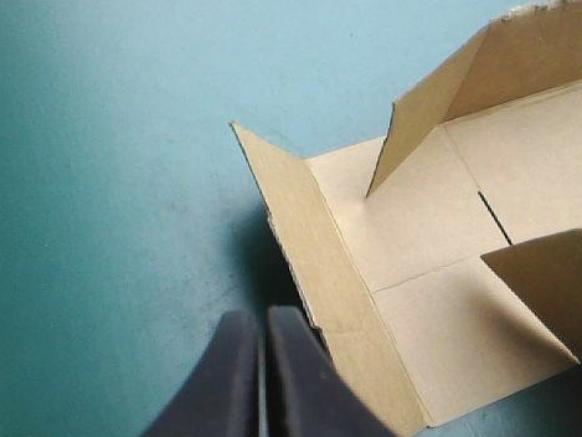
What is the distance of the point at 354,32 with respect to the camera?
44.7cm

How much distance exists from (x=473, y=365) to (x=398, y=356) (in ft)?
0.138

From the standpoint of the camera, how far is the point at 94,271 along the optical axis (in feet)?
1.139

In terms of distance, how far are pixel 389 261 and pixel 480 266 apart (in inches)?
2.14

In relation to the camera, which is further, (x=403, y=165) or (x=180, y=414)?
(x=403, y=165)

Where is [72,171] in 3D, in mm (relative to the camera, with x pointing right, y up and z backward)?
(-134, 28, -368)

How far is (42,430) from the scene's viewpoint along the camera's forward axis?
1.023 feet

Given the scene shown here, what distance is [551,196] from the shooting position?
0.394 metres

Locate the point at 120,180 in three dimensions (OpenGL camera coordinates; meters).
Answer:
(-0.105, 0.023, -0.372)

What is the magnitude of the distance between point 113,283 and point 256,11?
224 mm

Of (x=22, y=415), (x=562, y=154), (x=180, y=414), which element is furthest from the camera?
(x=562, y=154)

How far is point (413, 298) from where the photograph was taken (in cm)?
36.2

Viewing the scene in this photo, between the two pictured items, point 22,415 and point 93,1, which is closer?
point 22,415

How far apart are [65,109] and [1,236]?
91mm

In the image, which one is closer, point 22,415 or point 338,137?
point 22,415

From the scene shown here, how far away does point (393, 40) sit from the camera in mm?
451

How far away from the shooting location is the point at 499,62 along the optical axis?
0.362m

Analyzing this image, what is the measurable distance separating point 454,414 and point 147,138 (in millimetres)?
242

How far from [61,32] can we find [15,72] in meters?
0.043

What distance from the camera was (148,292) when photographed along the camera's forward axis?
0.348 meters

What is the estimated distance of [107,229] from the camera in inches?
14.10

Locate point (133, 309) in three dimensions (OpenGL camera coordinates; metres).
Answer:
(-0.088, -0.051, -0.343)

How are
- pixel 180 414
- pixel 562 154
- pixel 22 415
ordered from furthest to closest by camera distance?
1. pixel 562 154
2. pixel 22 415
3. pixel 180 414
